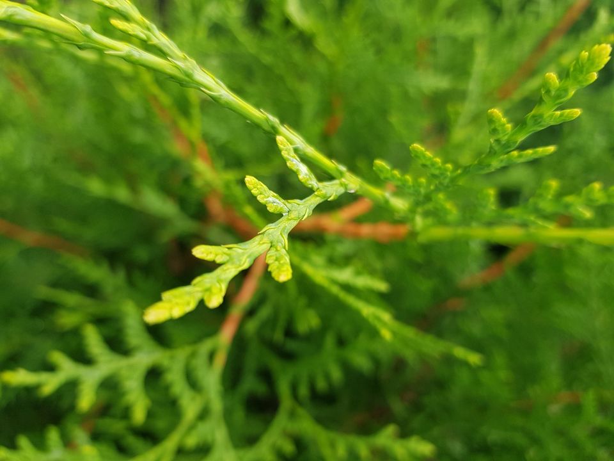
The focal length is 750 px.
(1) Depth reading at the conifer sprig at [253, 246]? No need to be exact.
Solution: approx. 8 cm
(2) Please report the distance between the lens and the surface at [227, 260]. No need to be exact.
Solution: approx. 8 cm
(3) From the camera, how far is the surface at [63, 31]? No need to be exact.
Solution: approx. 8 cm
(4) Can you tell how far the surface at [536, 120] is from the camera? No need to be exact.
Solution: approx. 8 cm
